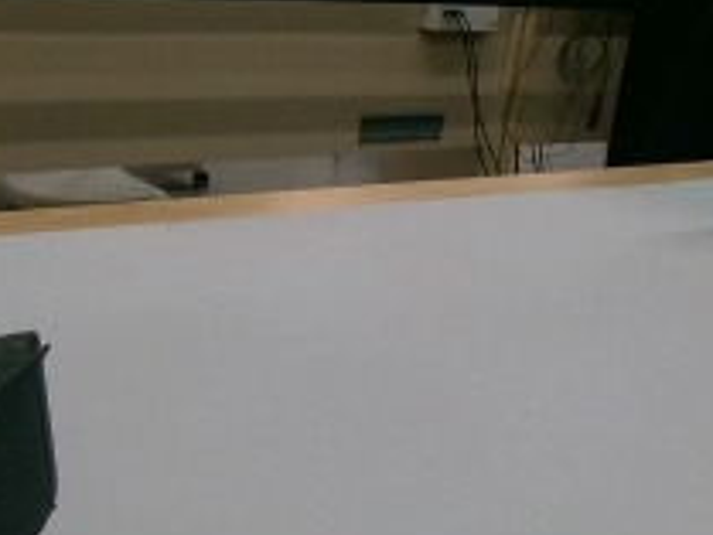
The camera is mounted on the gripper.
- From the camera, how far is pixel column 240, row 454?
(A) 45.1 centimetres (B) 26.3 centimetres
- B
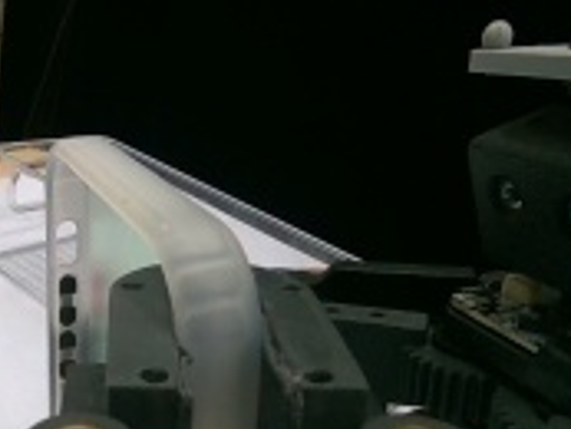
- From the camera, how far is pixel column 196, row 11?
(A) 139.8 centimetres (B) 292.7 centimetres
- A
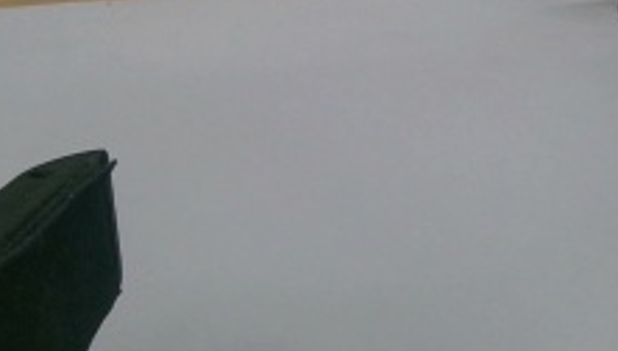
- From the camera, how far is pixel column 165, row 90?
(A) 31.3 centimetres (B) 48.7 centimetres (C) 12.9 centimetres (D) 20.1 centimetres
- A
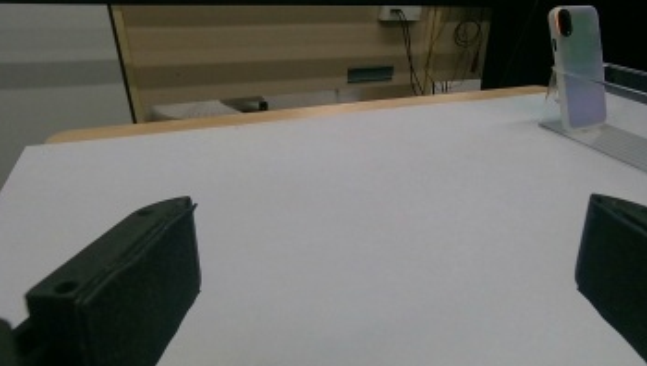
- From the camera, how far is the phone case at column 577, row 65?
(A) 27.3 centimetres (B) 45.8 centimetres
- B
